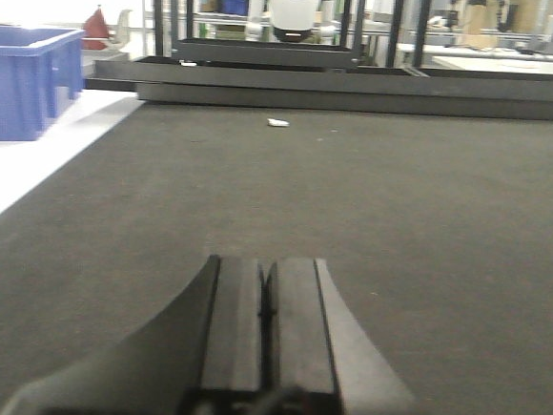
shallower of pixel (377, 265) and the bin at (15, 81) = Pixel (377, 265).
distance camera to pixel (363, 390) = 7.3 centimetres.
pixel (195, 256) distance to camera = 42.2 centimetres.
